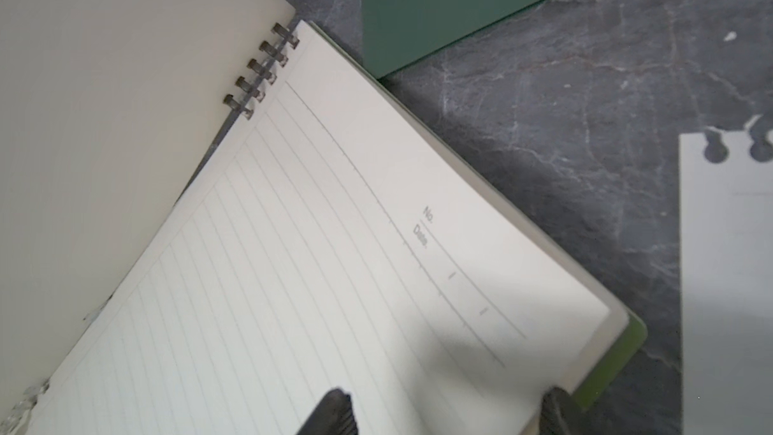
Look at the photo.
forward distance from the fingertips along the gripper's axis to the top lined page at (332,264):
53 mm
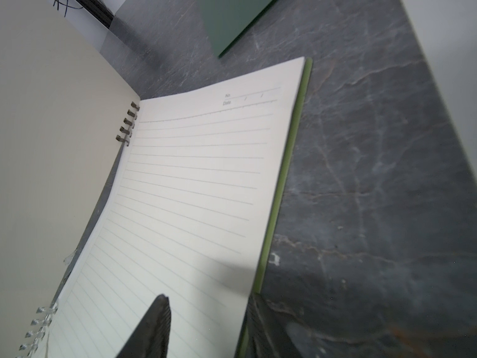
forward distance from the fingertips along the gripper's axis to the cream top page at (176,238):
49 mm
